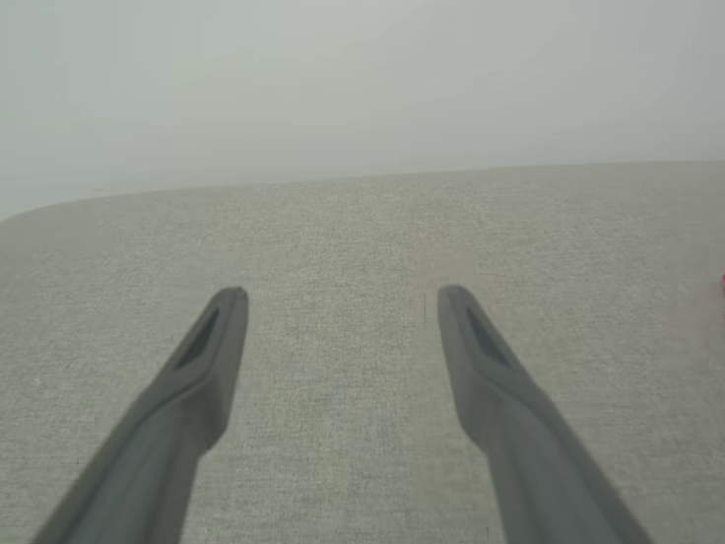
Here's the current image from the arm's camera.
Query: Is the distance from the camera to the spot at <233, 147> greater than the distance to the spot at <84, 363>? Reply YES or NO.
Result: YES
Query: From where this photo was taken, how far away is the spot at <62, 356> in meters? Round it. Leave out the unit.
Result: 0.26
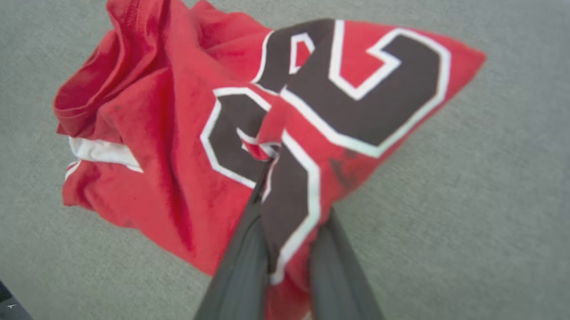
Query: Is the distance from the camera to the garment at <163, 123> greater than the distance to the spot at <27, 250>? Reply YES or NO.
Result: NO
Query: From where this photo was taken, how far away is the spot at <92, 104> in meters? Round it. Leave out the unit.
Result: 0.14
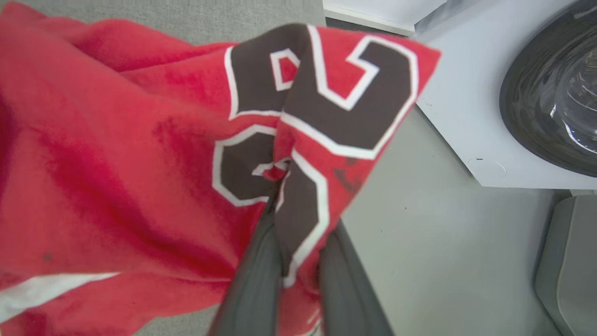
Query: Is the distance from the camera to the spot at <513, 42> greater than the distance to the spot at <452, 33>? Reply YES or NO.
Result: NO
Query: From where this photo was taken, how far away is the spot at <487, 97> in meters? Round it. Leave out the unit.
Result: 0.60
